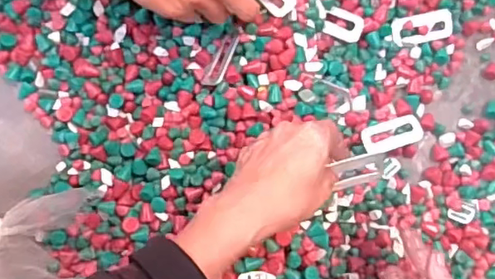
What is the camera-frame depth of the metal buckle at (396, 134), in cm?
53.2
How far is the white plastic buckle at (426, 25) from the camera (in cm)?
54.1
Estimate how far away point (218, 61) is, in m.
0.521
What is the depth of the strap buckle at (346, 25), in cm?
53.0
